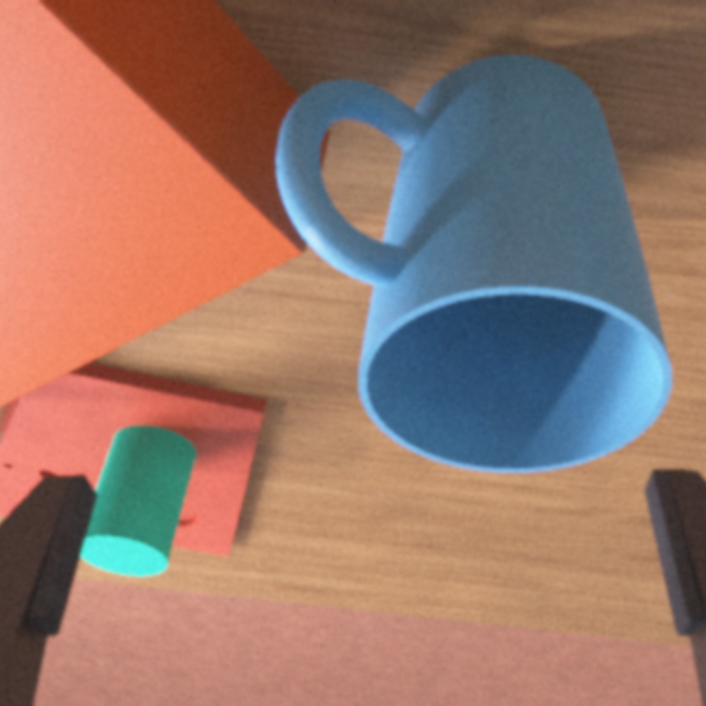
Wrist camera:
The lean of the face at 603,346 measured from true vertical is 3 deg.
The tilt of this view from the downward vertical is 51 deg.
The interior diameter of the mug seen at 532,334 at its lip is 69 millimeters.
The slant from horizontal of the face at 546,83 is 86 deg.
